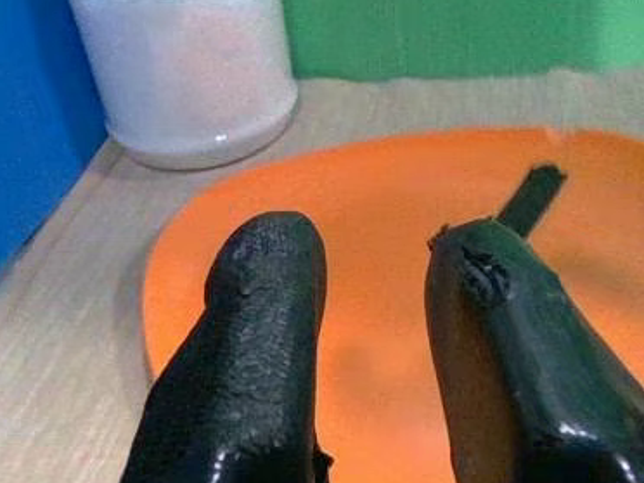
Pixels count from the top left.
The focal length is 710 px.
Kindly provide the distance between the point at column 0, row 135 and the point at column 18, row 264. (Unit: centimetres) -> Approximately 6.3 cm
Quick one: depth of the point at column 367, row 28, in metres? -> Approximately 0.436 m
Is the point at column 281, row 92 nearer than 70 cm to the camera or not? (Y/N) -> Y
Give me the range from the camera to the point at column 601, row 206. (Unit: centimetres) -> Approximately 31.3 cm
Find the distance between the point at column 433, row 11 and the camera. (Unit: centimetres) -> Approximately 42.4 cm
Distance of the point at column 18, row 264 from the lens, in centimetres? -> Approximately 34.7 cm
